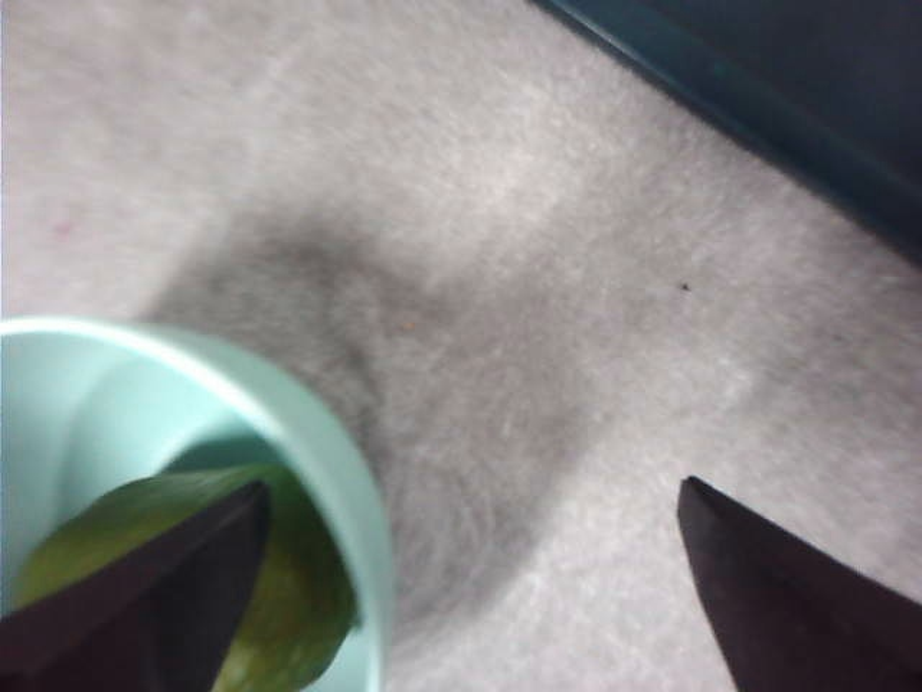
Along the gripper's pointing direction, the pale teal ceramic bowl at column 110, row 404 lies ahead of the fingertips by 45 millimeters.
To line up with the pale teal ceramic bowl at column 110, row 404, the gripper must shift left.
